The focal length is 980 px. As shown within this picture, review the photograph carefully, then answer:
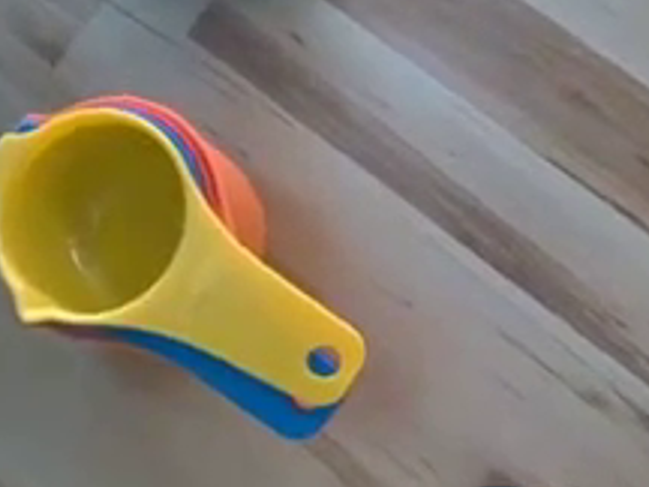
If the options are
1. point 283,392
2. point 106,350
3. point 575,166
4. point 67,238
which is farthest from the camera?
point 106,350

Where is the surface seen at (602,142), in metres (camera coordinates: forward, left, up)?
(0.357, -0.103, 0.038)

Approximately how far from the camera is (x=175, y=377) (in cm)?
39.9

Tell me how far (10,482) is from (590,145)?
267mm

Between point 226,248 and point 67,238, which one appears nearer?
point 226,248

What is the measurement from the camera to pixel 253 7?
16.39 inches

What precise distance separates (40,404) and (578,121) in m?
0.24

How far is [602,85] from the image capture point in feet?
1.18

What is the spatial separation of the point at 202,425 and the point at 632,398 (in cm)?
16.7

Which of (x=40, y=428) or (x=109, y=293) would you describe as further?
(x=40, y=428)

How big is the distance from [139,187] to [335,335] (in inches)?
3.81

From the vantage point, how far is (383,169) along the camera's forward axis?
0.39 meters

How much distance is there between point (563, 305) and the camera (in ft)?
1.15

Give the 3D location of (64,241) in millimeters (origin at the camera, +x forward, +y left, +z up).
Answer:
(381, 91, -1)

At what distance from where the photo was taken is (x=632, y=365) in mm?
338

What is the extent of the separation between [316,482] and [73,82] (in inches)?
7.67

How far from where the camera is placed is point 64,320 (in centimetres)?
34.5

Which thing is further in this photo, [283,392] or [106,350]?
[106,350]

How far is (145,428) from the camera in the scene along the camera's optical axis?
0.40 metres

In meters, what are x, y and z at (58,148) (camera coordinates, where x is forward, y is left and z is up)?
(0.363, 0.088, 0.031)

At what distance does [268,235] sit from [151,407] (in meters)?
0.08

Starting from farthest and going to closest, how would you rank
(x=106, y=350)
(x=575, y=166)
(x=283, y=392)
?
(x=106, y=350) > (x=575, y=166) > (x=283, y=392)

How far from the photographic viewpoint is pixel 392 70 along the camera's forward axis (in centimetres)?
39.1
